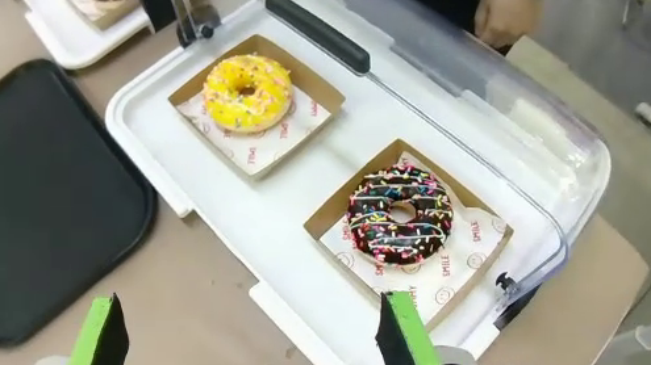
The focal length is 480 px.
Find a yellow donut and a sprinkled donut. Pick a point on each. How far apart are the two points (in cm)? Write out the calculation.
Yellow donut: at (247, 91), depth ≈ 51.3 cm
Sprinkled donut: at (403, 187), depth ≈ 41.0 cm
Gap across the image ≈ 17.3 cm
Depth gap = 51.3 - 41.0 = 10.3 cm
Total distance = √(gap across the image² + depth gap²) = √(17.3² + 10.3²) = 20.1 cm
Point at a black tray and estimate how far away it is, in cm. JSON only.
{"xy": [34, 200], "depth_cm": 49.0}
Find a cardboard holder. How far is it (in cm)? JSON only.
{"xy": [332, 210], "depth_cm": 42.7}
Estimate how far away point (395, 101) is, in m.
0.504
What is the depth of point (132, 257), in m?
0.448
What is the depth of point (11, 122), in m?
0.553
